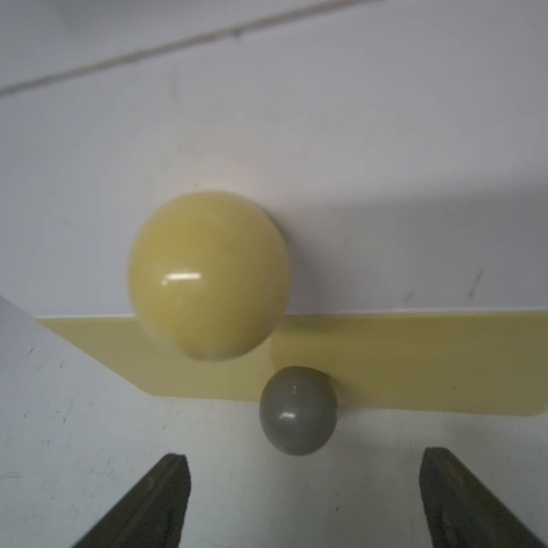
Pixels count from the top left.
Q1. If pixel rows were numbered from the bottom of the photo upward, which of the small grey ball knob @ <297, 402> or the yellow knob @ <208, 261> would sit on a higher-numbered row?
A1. the yellow knob

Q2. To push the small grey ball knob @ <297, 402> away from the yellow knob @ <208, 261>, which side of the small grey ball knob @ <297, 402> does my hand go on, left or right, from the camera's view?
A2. left

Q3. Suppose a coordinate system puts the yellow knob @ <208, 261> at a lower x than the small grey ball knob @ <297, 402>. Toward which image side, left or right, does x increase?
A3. right

